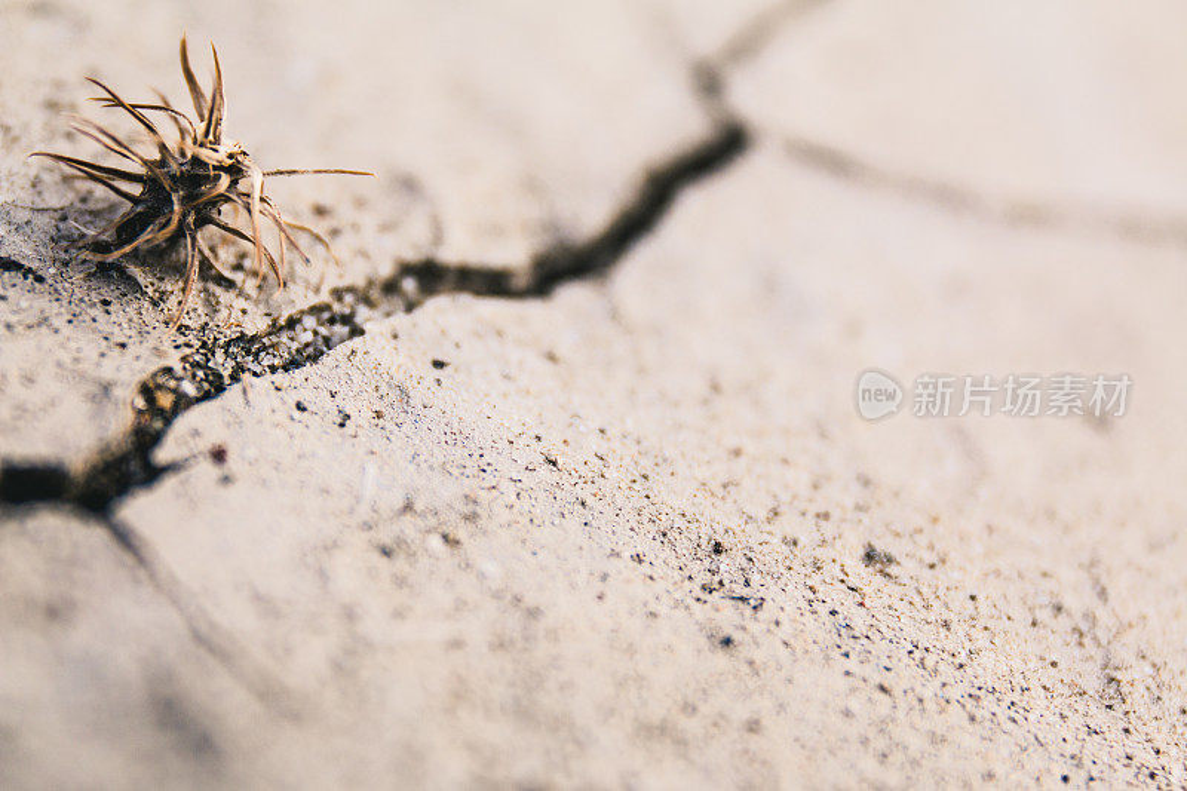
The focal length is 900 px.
**Tell me how far into the scene the spiky dried seed pod sits, measured from the camera.**
0.064 m

**the spiky dried seed pod how wide**
0.021 m

